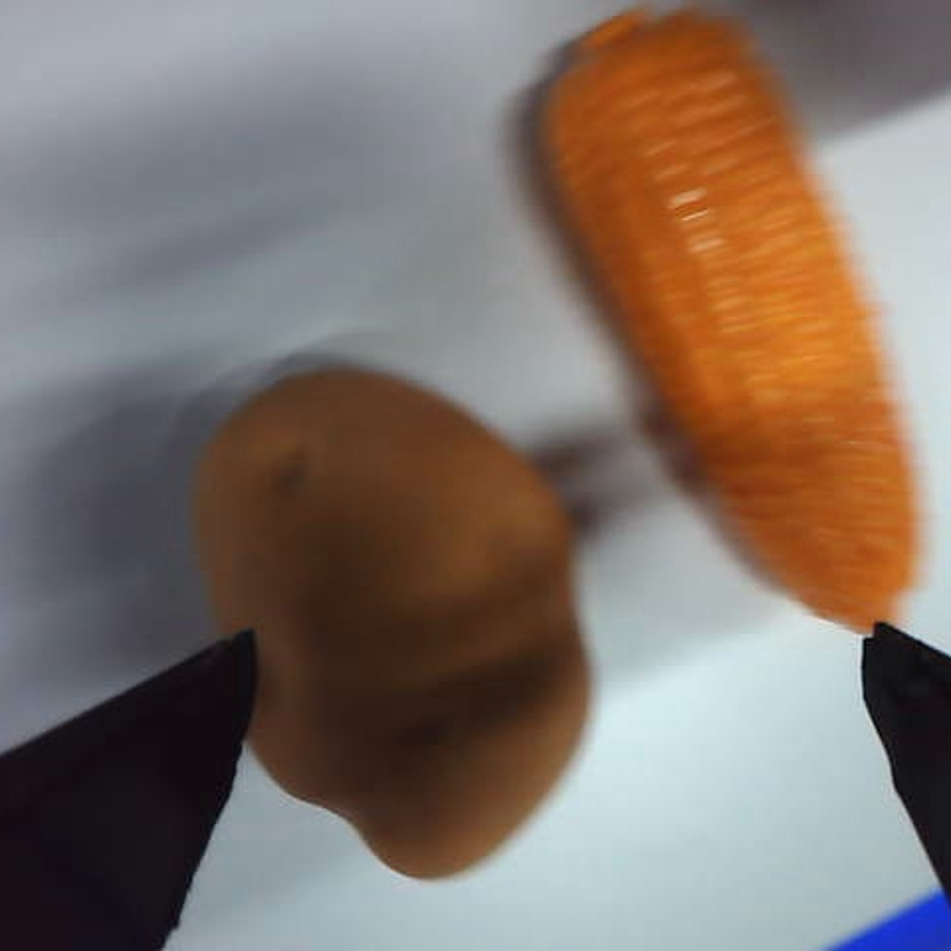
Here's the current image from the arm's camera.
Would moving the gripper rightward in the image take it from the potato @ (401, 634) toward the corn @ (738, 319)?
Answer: yes
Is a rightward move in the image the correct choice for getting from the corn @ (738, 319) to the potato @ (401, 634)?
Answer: no
